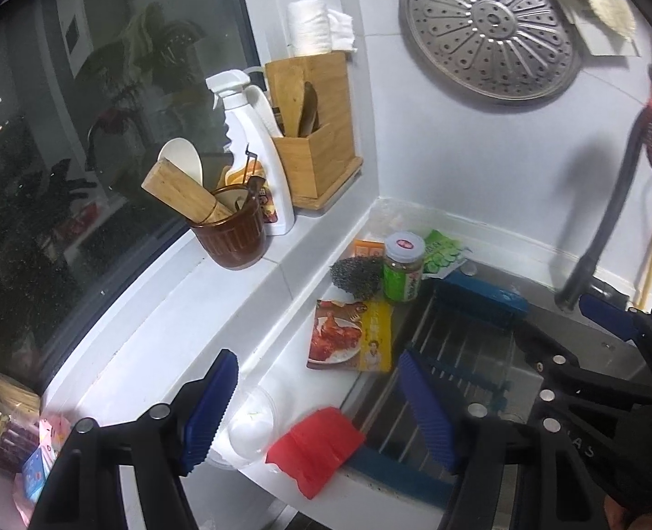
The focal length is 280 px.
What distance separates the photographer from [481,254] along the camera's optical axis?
0.514 m

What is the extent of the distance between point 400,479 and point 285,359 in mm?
245

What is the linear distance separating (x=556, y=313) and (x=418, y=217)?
1.142 feet

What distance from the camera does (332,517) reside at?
0.238m

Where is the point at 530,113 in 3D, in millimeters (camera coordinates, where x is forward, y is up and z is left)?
(331, 263, -345)

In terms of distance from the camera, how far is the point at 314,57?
0.313 metres

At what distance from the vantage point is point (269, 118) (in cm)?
34.8

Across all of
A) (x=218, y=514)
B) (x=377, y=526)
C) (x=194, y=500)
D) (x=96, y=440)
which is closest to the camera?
(x=96, y=440)

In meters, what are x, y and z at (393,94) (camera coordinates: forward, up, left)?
(0.454, 0.324, -0.128)

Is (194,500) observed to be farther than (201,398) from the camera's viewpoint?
Yes

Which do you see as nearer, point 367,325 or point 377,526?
point 377,526

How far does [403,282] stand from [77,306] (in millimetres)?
479

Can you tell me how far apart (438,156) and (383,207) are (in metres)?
0.158

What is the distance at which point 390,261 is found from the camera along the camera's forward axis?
1.298 ft

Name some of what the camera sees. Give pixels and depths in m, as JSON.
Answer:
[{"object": "white counter", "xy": [161, 327], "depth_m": 0.332}, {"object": "red wrapper", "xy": [315, 449], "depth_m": 0.282}, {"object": "flat food packet", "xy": [351, 337], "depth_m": 0.420}]

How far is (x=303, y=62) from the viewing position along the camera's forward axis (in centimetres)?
30.6

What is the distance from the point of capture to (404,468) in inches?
10.78

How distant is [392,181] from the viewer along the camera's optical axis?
0.593 m
